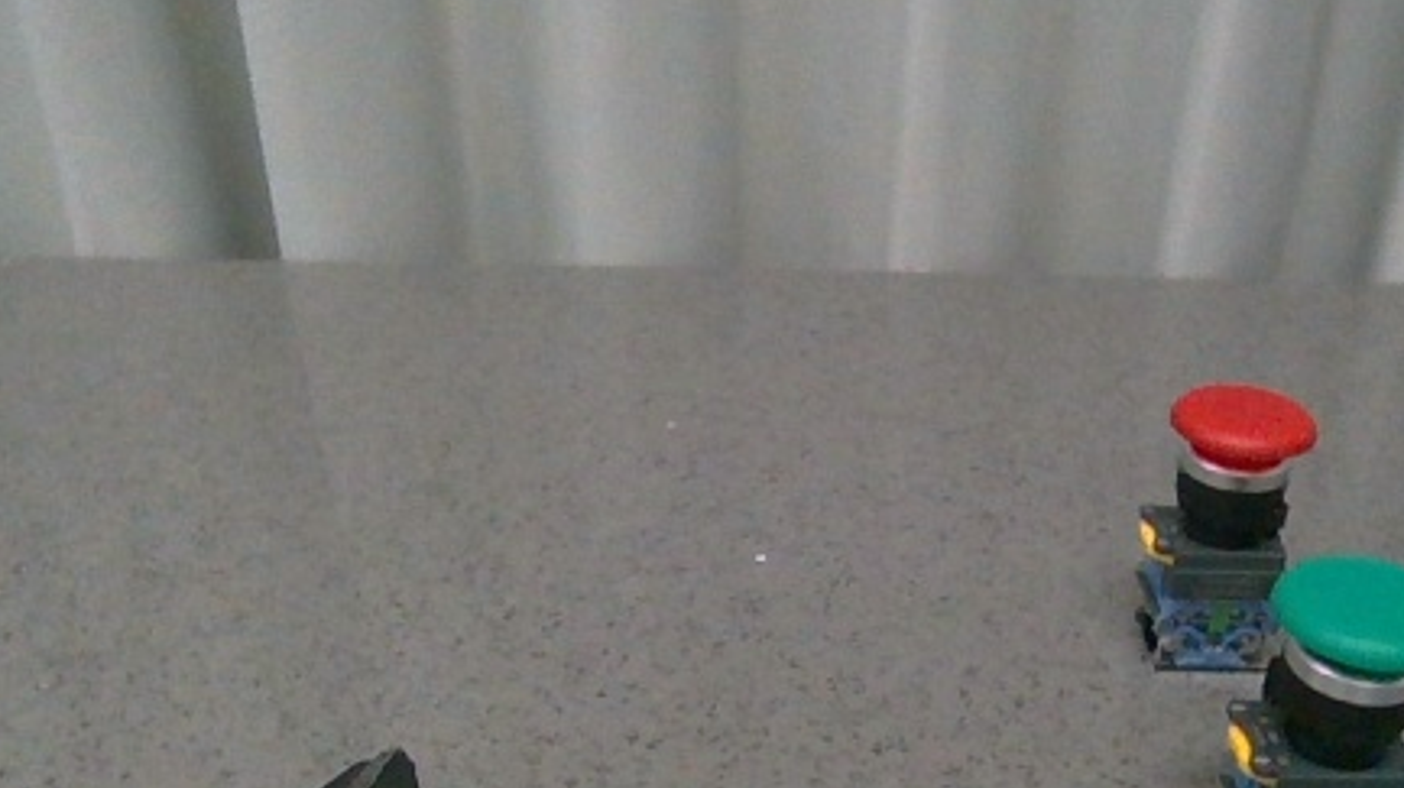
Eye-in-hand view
> Suppose the image were accidentally flipped top-to-bottom. On which side of centre would the red button at (1237,426) then be, left or right?
Right.
> If you crop this photo from the top edge downward, is the red button at (1237,426) the last of the two to be cut away, compared with the green button at (1366,614)?
No.
> Which side of the frame should the arm head for if it wants to avoid the red button at (1237,426): right or left?
Left.
